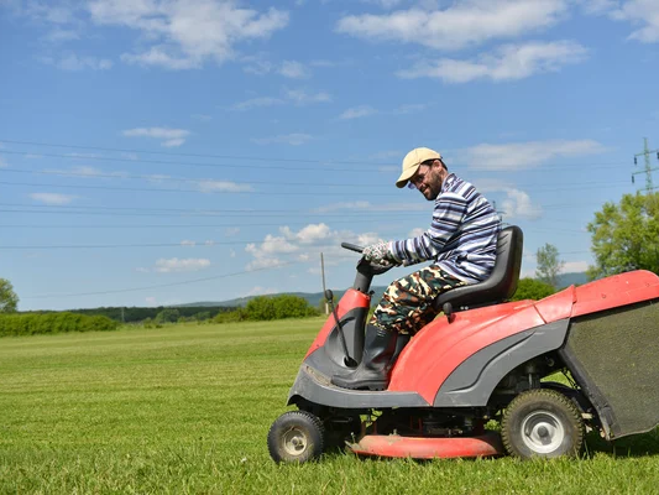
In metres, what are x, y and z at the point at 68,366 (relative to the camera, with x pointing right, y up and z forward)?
(-7.31, -3.35, 22.49)

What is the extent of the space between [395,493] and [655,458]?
76.7 inches

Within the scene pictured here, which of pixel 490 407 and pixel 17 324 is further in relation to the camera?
pixel 17 324

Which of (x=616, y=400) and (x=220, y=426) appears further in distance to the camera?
(x=220, y=426)

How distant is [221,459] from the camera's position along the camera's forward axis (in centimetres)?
641

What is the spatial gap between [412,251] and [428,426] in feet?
4.29

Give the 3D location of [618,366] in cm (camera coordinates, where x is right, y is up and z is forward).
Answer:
(196, -81, 537)

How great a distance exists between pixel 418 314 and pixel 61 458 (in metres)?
3.59

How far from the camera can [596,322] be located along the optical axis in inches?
213

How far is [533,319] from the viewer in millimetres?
5480

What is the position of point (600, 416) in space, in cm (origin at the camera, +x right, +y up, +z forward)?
(182, -114, 534)

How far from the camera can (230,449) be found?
7772 millimetres

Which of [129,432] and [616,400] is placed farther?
[129,432]

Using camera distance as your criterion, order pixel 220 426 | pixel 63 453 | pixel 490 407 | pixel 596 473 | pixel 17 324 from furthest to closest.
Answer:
1. pixel 17 324
2. pixel 220 426
3. pixel 63 453
4. pixel 490 407
5. pixel 596 473

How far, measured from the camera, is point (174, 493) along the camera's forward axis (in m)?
5.12

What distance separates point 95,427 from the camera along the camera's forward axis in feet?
34.5

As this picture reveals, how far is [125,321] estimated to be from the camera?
251 ft

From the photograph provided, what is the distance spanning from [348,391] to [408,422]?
636 millimetres

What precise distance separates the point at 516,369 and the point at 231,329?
42.5m

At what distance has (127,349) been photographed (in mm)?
30674

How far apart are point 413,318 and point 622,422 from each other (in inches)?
63.8

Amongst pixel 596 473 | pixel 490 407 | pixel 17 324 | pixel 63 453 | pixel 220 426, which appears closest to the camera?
pixel 596 473

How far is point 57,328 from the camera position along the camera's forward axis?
6151 cm
